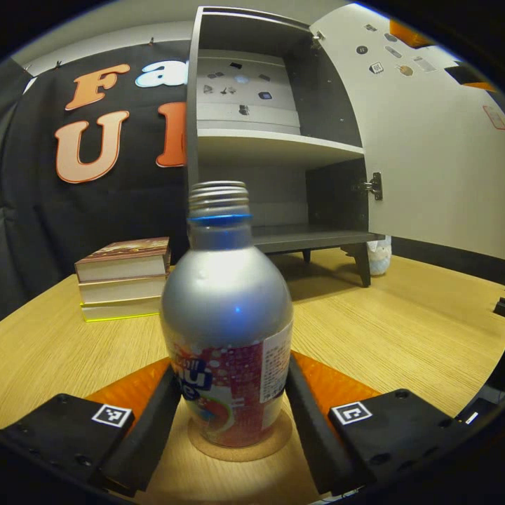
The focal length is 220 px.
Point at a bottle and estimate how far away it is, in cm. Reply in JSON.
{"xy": [226, 316], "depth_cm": 8.3}
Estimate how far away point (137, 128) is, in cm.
61.0
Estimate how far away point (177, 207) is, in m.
0.691
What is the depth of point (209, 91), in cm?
50.4
